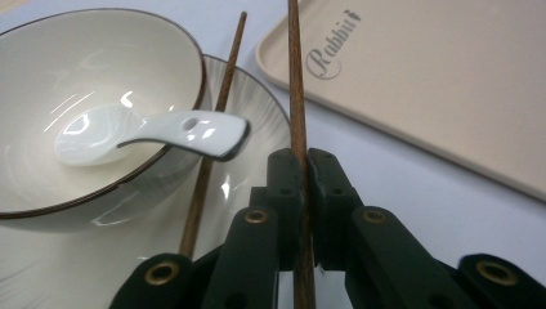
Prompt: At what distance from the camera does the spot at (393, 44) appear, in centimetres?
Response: Depth: 25.1 centimetres.

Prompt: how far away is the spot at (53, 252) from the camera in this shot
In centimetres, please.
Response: Roughly 14.5 centimetres from the viewpoint.

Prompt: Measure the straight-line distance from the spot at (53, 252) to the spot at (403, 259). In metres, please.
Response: Approximately 0.170 metres.

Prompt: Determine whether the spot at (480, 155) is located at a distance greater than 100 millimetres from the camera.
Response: Yes

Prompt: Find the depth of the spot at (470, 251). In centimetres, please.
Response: Somewhere near 16.1 centimetres.

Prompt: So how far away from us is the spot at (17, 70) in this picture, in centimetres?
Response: 14.1 centimetres or so.

